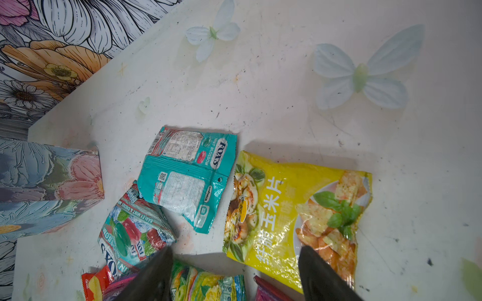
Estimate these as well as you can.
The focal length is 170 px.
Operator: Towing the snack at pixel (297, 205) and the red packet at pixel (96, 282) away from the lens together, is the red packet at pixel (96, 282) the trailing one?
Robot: No.
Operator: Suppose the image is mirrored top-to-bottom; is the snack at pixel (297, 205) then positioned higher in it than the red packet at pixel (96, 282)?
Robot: No.
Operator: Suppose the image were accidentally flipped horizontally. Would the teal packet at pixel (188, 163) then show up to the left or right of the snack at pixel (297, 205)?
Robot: Right.
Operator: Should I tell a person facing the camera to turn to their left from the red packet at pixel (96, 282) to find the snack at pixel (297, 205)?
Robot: Yes.
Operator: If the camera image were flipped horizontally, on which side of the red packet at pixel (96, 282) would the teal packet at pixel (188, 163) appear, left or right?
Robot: Left.
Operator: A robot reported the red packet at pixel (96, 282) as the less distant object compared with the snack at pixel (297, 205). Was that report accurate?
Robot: No.
